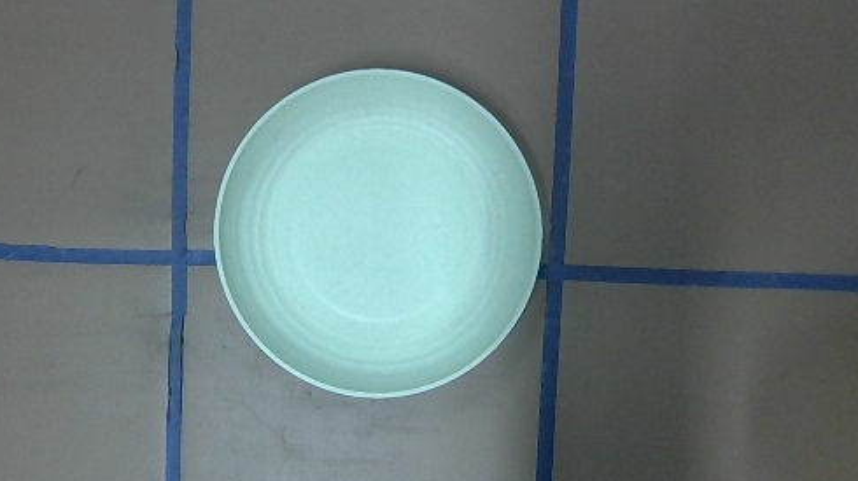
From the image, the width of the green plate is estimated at twenty centimetres.
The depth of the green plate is fifty-one centimetres.
